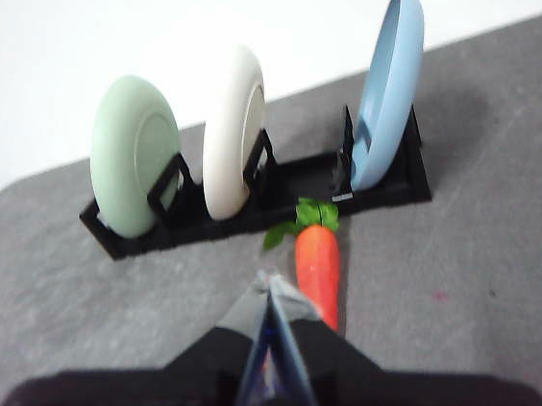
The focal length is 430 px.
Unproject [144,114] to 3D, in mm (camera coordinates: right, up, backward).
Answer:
(-143, 100, -491)

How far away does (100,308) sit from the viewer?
1.637 feet

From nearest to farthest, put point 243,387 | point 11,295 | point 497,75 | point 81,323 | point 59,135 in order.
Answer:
point 243,387 → point 81,323 → point 497,75 → point 11,295 → point 59,135

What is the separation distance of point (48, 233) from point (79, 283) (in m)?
0.208

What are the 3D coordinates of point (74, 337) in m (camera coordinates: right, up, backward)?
(-0.214, -0.147, -0.474)

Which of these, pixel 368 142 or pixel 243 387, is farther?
pixel 368 142

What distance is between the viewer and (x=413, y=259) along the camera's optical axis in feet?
1.241

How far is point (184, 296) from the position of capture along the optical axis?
0.457m

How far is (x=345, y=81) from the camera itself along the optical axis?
2.470 feet

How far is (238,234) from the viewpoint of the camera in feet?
1.675

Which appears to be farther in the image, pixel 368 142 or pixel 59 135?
pixel 59 135

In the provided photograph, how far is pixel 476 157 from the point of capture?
454mm

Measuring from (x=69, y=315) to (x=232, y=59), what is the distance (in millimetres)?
350

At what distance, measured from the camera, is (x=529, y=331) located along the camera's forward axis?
0.290 meters

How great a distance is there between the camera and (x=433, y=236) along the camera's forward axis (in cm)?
39.1

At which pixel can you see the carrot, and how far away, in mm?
(317,263), 372 mm

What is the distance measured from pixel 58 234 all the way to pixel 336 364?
71.7 centimetres

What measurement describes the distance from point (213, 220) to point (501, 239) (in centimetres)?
30.1
